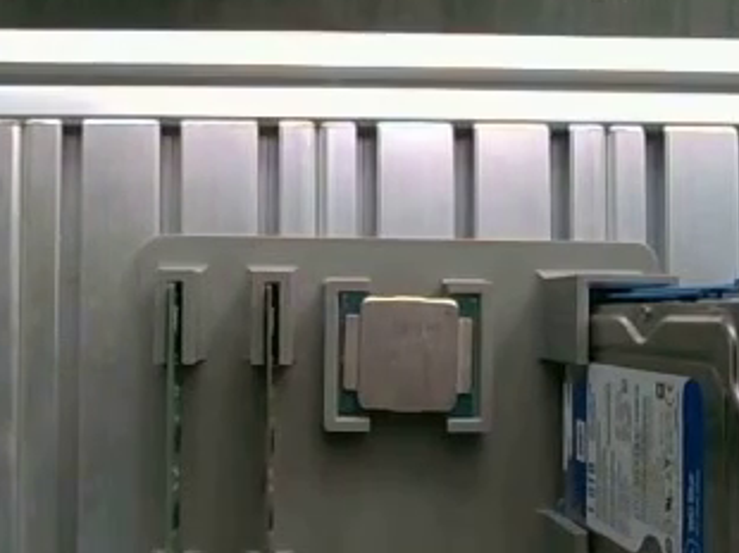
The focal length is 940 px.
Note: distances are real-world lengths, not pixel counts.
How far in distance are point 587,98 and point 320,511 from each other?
20.1cm

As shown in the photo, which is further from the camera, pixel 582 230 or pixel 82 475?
pixel 582 230

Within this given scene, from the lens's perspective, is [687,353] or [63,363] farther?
[63,363]

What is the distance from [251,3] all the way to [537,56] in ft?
2.96

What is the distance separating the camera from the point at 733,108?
0.41 m

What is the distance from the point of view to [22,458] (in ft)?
1.19

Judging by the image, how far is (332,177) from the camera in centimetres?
38.3

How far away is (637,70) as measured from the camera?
1.317ft

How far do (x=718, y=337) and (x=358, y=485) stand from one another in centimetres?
16.1

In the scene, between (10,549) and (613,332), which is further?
(10,549)

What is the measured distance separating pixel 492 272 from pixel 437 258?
0.075 feet

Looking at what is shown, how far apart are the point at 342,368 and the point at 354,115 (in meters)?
0.10

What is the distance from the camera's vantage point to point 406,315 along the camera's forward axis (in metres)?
0.36

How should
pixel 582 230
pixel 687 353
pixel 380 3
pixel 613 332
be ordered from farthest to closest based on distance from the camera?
pixel 380 3
pixel 582 230
pixel 613 332
pixel 687 353

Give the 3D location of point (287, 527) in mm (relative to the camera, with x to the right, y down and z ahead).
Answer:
(-33, 99, 367)

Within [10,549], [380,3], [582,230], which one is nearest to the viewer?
[10,549]

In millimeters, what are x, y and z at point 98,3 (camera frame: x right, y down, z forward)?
(-353, -356, 1198)

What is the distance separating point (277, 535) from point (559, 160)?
7.53 inches

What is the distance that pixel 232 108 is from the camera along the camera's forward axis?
380mm

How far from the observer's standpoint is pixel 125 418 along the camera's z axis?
0.36 m

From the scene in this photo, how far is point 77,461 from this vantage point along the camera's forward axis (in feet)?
1.19

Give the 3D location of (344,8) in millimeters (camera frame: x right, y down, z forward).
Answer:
(-35, -355, 1246)

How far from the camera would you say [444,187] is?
1.275 feet
